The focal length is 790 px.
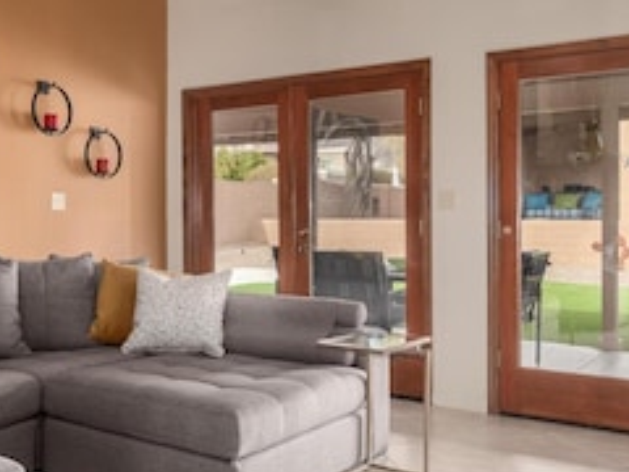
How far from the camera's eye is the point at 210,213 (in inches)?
222

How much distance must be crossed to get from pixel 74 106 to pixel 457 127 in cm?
237

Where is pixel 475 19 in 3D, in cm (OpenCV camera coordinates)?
(89, -123, 457)

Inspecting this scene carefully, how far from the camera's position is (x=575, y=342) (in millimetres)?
4498

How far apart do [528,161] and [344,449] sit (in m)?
2.05

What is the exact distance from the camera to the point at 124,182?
17.4 feet

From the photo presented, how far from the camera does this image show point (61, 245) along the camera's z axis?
4.81 meters

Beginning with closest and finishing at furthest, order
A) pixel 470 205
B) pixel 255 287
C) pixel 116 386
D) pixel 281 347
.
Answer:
pixel 116 386, pixel 281 347, pixel 470 205, pixel 255 287

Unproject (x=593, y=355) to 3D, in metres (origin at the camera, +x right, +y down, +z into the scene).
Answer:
(1.47, 0.63, 4.45)

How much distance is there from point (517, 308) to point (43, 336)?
2.59 m

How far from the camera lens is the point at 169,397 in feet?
9.62

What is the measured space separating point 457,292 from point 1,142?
9.15ft

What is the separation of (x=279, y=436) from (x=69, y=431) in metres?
0.91

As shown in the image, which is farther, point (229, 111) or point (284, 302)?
point (229, 111)

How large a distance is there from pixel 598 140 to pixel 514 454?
1716 mm

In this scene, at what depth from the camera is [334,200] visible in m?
5.17

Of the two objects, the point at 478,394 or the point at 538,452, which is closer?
the point at 538,452

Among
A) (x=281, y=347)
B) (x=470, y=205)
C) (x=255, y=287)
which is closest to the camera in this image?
(x=281, y=347)

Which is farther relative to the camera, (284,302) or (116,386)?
(284,302)

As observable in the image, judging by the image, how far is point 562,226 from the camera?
14.7ft

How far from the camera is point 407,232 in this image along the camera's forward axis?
16.0 feet

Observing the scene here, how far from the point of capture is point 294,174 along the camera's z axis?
5.26 m

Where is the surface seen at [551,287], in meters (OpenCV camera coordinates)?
(1.28, 0.28, 4.55)
